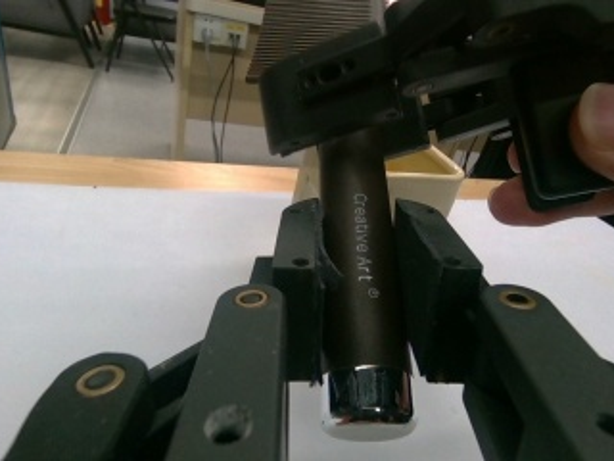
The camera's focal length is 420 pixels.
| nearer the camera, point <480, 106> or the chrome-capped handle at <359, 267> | The chrome-capped handle at <359, 267>. |
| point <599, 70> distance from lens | 0.100 m. |
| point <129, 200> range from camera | 0.347 m. |
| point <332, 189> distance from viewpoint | 0.103 m. |
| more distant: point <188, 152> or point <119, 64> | Point <119, 64>. |
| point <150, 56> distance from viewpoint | 3.623 m. |
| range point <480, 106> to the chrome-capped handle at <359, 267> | 0.084 m. |
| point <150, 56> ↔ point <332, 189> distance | 4.060 m. |
